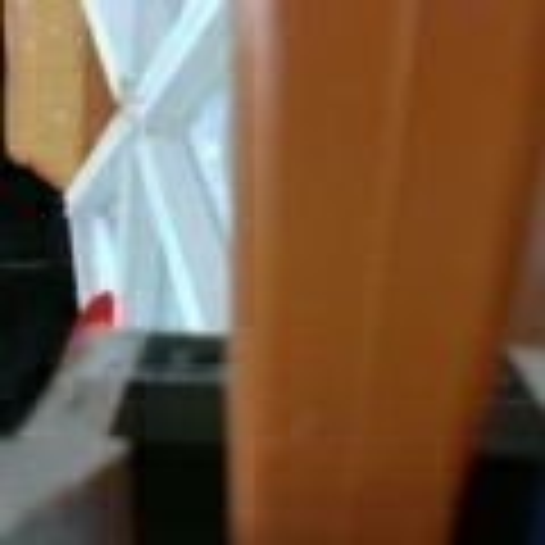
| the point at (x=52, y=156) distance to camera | 262 millimetres |
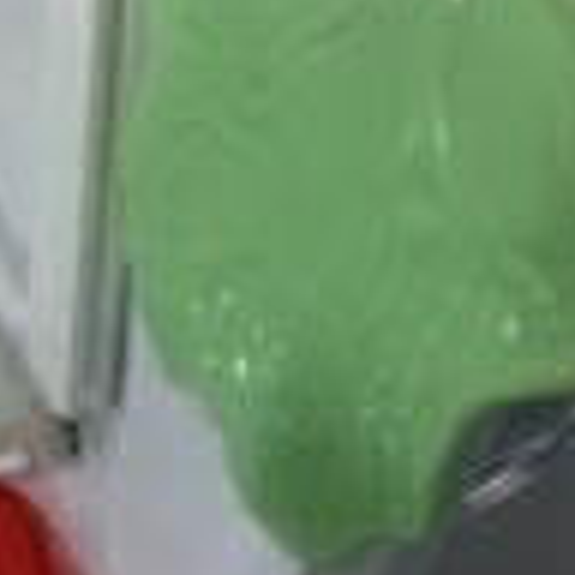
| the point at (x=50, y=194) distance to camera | 116 millimetres |
